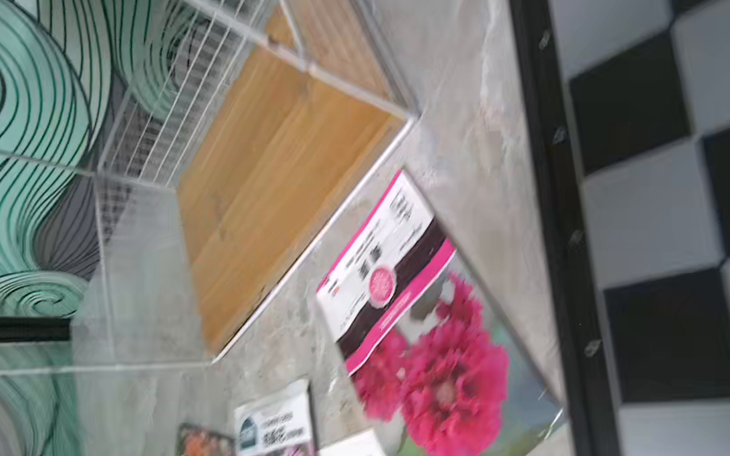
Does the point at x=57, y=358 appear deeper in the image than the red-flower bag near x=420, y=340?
Yes
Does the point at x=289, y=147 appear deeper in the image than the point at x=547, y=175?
Yes
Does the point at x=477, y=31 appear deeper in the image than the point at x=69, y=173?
No
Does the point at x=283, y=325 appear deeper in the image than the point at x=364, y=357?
Yes
